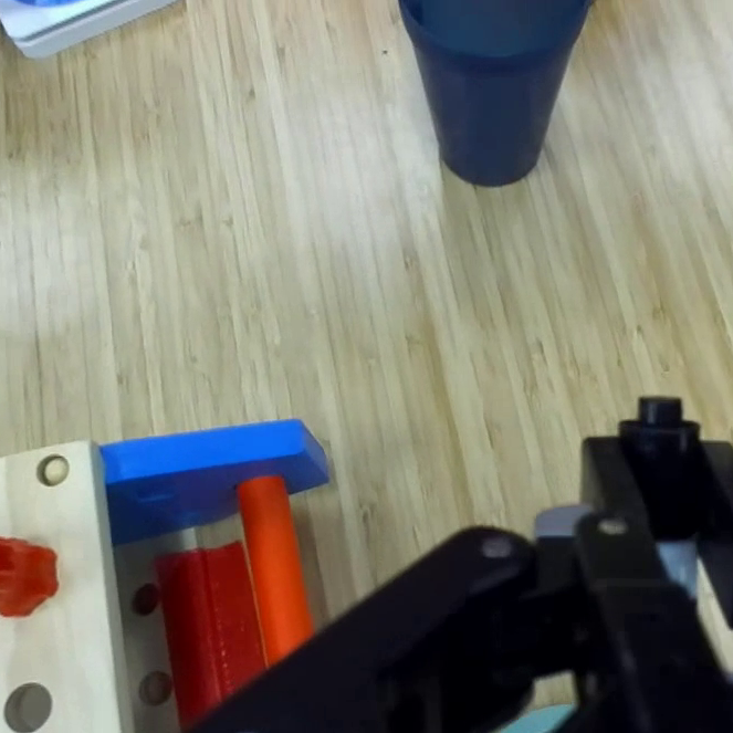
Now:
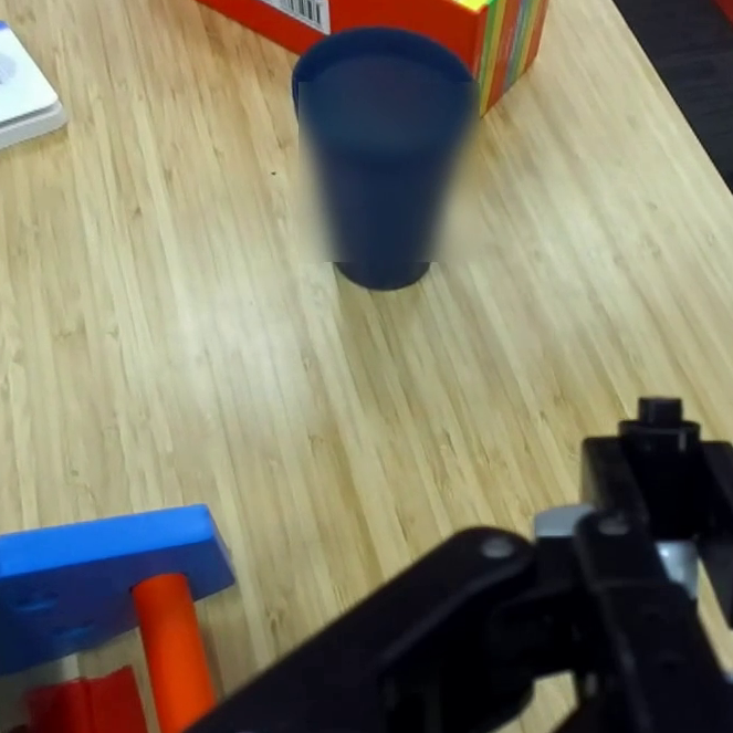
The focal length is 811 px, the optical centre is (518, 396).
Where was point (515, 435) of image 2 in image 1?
[609, 347]
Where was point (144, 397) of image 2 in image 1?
[255, 288]
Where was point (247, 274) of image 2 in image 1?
[354, 165]
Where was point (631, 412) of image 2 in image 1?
out of view
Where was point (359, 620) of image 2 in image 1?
on the gripper
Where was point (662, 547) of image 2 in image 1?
moved
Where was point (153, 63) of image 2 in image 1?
out of view
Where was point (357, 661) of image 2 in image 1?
on the gripper
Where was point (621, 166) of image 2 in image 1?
out of view
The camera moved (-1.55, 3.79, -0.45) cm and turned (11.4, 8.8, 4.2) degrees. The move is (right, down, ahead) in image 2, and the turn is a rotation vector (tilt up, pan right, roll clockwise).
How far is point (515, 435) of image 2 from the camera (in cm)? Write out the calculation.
Match in image 1: (609, 347)
Lens distortion: small
Without the rotation = (609, 347) rotated by (-11.4, -8.8, -4.2) degrees = (486, 507)
Shift in y = 507 − 435 = 72 px
Pixels from centre = 507 − 396 = 111 px
Depth = (focal length × move down − pixels from centre × move ahead) ÷ shift = (811 × 3.79 − 111 × (-0.45)) ÷ 72 = (3073.69 − (-49.95)) ÷ 72 = 3123.64 ÷ 72 = 43.4 cm
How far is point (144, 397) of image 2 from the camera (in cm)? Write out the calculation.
Match in image 1: (255, 288)
Lens distortion: small
Without the rotation = (255, 288) rotated by (-11.4, -8.8, -4.2) degrees = (108, 474)
Shift in y = 474 − 397 = 77 px
Pixels from centre = 474 − 396 = 78 px
Depth = (focal length × move down − pixels from centre × move ahead) ÷ shift = (811 × 3.79 − 78 × (-0.45)) ÷ 77 = (3073.69 − (-35.1)) ÷ 77 = 3108.79 ÷ 77 = 40.4 cm
